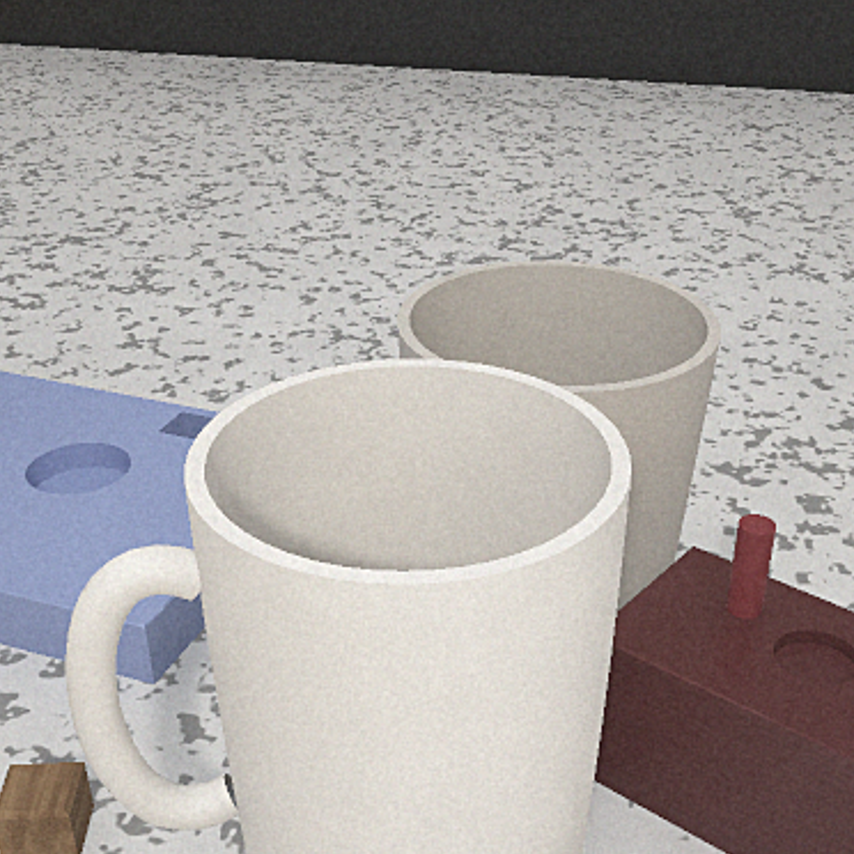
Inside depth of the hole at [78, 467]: 10 millimetres
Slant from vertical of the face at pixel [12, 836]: 0 deg
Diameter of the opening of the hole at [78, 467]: 34 millimetres
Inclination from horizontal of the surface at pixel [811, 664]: 0 deg
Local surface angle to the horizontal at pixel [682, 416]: 86 deg
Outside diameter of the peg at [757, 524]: 9 millimetres
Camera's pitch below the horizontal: 29 deg
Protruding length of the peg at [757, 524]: 25 millimetres
